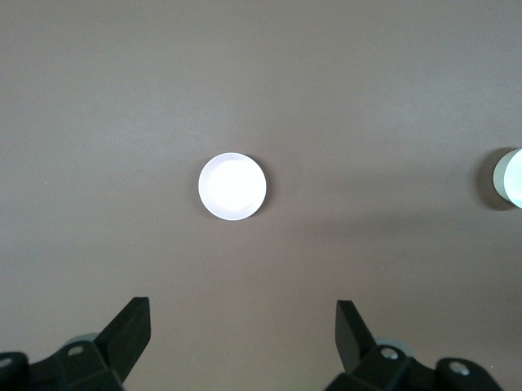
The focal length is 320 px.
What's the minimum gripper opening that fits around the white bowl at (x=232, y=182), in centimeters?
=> 12.4
